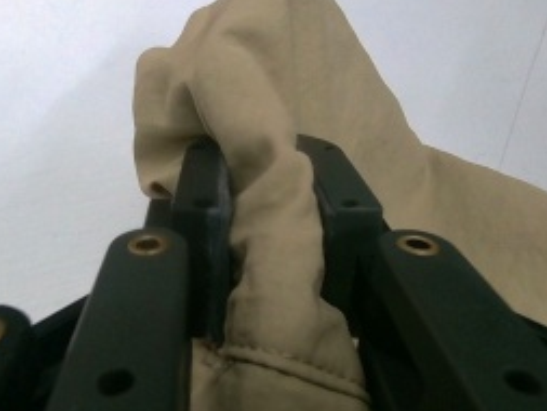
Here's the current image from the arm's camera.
From the viewpoint of this photo, the fabric at [275, 230] is 3.6 inches away.
Between the spot at pixel [474, 135] and the spot at pixel [290, 135], the more distant from the lens is the spot at pixel [474, 135].
Along the camera's viewing axis, the spot at pixel [85, 48] is 9.8 inches out.
Looking through the camera, the spot at pixel [9, 293] is about 7.0 inches away.
In this image, the depth of the spot at pixel [379, 208] is roughly 3.5 inches.
Depth-wise, of the spot at pixel [210, 403] and the spot at pixel [191, 52], the nearer is the spot at pixel [210, 403].
